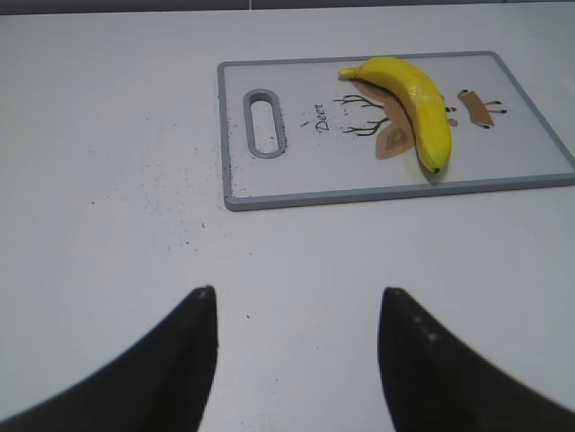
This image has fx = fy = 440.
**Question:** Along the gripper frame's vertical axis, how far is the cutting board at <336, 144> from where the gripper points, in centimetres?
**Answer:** 3.3 cm down

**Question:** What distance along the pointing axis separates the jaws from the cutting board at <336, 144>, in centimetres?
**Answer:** 36.0 cm

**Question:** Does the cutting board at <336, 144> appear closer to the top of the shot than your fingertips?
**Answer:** yep

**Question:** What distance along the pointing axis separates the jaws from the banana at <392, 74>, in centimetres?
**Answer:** 41.8 cm

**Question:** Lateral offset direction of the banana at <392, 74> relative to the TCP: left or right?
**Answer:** right

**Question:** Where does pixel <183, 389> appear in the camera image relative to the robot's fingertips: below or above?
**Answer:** below

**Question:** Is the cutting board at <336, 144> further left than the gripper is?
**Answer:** nope

